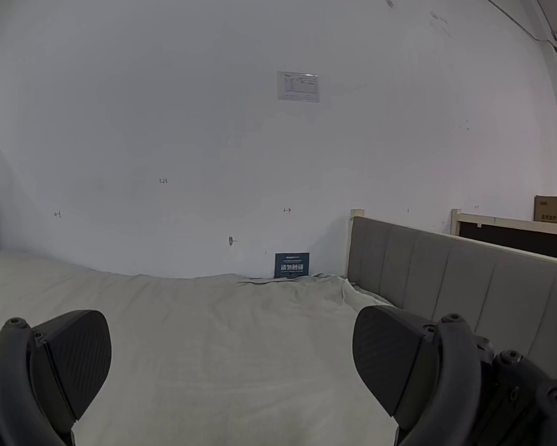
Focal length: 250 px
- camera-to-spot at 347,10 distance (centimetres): 116.7
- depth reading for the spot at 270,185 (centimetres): 121.8
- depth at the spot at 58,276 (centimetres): 82.1
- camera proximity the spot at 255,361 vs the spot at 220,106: spot at 255,361
